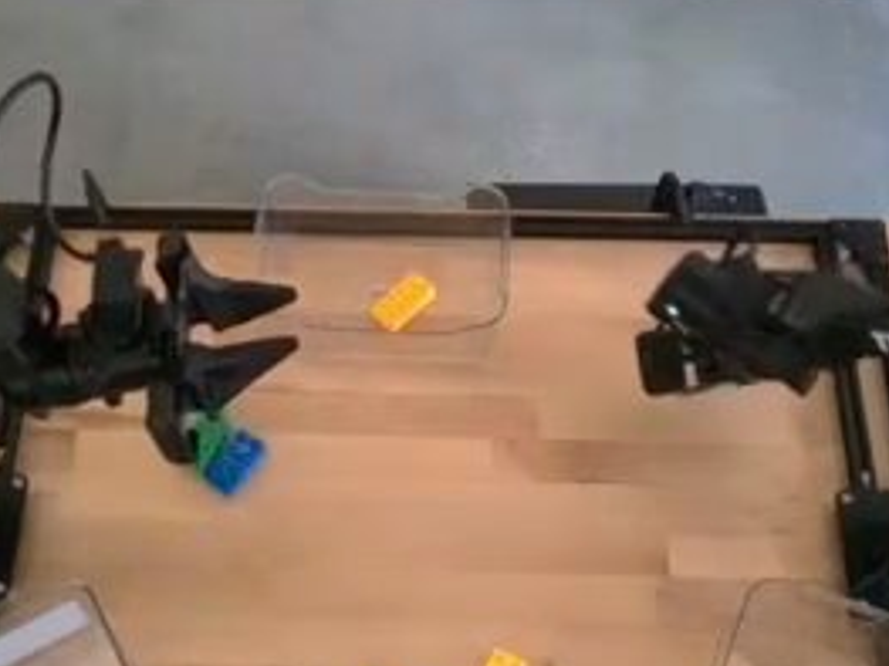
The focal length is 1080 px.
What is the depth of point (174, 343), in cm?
75.4
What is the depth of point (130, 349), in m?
0.720
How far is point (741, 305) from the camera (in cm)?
89.2
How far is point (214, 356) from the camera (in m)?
0.722
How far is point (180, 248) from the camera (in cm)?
77.3
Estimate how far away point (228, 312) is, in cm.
78.1
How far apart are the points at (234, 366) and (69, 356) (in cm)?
11.5
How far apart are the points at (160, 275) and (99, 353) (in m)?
0.088
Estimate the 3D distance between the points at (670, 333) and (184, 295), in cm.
47.7
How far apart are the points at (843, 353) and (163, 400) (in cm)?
50.9
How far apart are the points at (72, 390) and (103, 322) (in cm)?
7.0
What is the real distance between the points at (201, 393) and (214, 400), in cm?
2.5
